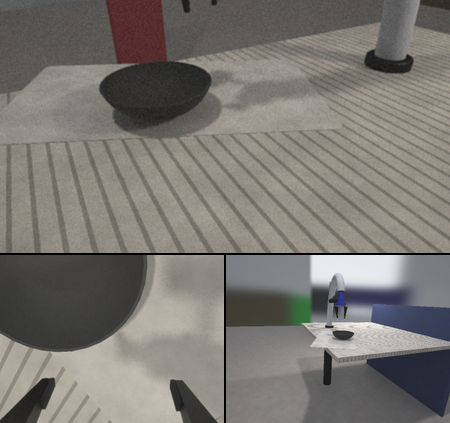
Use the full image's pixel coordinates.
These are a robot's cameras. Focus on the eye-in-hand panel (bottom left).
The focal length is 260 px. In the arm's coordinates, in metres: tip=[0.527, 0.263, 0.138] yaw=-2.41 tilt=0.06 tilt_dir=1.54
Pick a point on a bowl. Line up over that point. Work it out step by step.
Bowl: pixel (50, 276)
Where the gripper would land: (121, 312)
Gap right in the image: about -0.074 m
Gap up in the image: about 0.024 m
Image right, in the arm's axes = (cos(yaw), sin(yaw)) = (cos(-2.41), sin(-2.41)) = (-0.744, -0.668)
Image up, in the arm's axes = (-sin(yaw), cos(yaw)) = (0.668, -0.744)
Move = gap right * image right + gap up * image up = -0.074 * (-0.744, -0.668) + 0.024 * (0.668, -0.744) = (0.071, 0.032) m
New position = tip + move = (0.527, 0.263) + (0.071, 0.032) = (0.598, 0.295) m
Length of the move = sqrt(0.071^2 + 0.032^2) = 0.078 m
Already lined up (within 0.02 m)? 0.078 >= 0.02, so no
